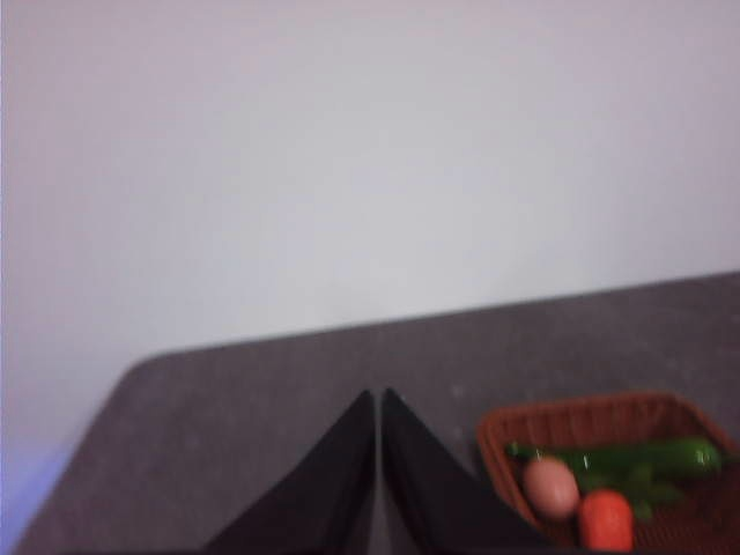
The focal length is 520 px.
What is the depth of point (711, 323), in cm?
72.6
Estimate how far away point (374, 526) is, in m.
0.467
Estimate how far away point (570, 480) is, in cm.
42.8
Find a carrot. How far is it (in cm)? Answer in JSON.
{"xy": [605, 511], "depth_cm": 39.0}
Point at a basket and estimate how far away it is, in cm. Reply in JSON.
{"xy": [700, 525], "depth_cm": 42.0}
